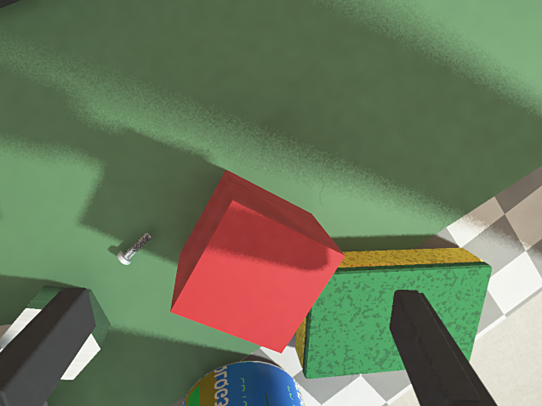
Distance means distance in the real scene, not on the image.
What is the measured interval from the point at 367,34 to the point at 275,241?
0.356ft

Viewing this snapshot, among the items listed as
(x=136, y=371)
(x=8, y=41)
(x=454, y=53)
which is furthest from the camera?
(x=136, y=371)

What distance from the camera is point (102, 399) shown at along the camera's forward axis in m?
0.213

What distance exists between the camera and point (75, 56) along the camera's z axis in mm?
158

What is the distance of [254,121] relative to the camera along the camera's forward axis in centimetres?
17.8

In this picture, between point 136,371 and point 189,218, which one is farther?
point 136,371

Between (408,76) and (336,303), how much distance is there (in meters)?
0.119

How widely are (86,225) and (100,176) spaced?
0.086 feet

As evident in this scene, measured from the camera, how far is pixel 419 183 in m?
0.203

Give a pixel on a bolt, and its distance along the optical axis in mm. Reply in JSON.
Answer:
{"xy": [134, 249], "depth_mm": 182}

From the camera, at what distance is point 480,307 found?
0.670 feet

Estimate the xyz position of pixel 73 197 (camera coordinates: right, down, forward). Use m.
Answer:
(-0.094, -0.003, 0.176)

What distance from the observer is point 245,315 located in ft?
0.494

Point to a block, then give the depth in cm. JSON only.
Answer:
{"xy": [253, 265], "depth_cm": 14.4}

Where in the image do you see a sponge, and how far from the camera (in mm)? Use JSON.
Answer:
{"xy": [366, 301], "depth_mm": 191}

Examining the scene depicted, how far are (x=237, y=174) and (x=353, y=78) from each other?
7.3 cm

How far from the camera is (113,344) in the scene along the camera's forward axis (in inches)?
7.99

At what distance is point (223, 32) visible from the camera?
0.164 meters

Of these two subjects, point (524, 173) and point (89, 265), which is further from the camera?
point (524, 173)

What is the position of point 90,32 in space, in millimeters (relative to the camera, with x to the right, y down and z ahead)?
(-76, -72, 156)
